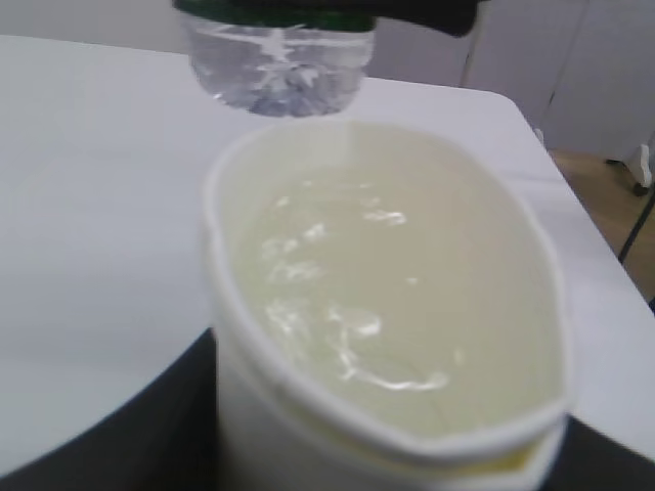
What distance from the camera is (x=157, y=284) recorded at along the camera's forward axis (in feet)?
0.928

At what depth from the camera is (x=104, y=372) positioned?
235 mm

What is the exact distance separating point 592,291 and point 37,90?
1.554 feet

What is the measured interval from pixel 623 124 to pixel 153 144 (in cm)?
184.4

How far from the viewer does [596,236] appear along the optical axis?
36.9cm

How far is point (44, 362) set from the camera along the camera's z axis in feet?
0.775

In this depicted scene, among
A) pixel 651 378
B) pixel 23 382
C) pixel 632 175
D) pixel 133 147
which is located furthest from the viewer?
pixel 632 175

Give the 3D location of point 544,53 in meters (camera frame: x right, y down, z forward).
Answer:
(0.691, -0.556, 1.613)

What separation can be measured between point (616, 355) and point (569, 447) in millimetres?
247

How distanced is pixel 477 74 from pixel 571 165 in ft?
1.793

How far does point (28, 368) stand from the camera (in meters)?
0.232

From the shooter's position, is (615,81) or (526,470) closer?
(526,470)

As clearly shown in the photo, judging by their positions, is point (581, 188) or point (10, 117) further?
point (581, 188)

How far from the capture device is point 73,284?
0.905 ft

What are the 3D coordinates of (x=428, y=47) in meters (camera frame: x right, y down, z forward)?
(0.309, -0.556, 1.551)

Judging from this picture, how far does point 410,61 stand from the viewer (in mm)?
1574

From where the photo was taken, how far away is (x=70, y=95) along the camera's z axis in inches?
17.82

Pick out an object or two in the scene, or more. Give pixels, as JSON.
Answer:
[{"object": "cup", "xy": [389, 306]}]
